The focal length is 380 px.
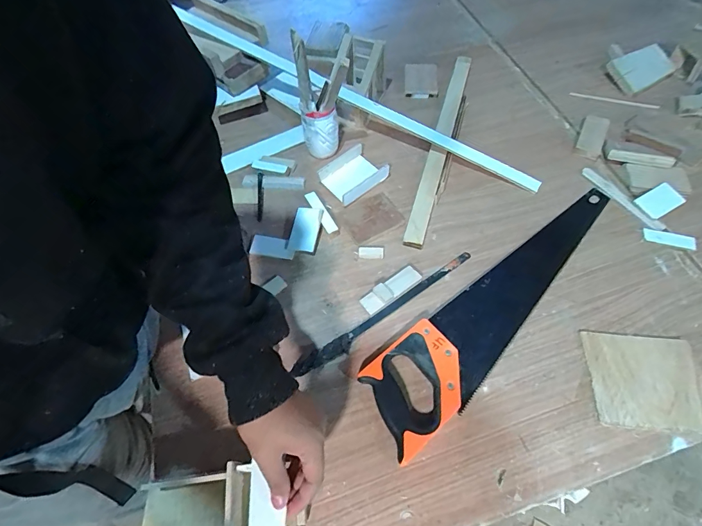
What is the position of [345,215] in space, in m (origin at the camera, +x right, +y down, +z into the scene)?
(-0.009, -0.079, 0.640)

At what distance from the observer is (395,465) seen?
450 mm

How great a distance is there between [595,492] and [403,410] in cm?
98.7

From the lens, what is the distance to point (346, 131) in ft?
2.453

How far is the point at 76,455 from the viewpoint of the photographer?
484 millimetres

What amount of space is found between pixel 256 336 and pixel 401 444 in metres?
0.229

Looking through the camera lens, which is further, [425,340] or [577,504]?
[577,504]

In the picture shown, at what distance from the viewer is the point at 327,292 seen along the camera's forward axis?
22.43 inches

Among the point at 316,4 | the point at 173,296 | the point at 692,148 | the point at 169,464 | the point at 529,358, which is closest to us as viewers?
the point at 173,296

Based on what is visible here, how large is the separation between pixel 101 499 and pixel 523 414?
1.934ft

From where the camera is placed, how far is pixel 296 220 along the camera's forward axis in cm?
61.5

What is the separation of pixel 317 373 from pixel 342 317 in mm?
87

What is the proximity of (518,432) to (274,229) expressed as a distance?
1.493 feet

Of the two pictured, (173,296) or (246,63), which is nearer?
(173,296)

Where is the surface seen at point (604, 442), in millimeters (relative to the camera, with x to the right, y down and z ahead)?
(301, 214, 455)

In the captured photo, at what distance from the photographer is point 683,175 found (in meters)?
0.646

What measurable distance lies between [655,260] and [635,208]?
0.095 m

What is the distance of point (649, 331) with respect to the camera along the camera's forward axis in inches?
20.57

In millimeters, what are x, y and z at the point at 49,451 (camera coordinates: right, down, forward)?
(-353, 221, 447)

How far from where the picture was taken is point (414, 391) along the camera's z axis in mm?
494

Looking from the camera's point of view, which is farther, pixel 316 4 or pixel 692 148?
pixel 316 4

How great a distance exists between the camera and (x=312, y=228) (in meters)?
0.610

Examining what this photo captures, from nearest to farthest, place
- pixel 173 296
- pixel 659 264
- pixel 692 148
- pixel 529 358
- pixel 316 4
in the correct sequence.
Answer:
1. pixel 173 296
2. pixel 529 358
3. pixel 659 264
4. pixel 692 148
5. pixel 316 4
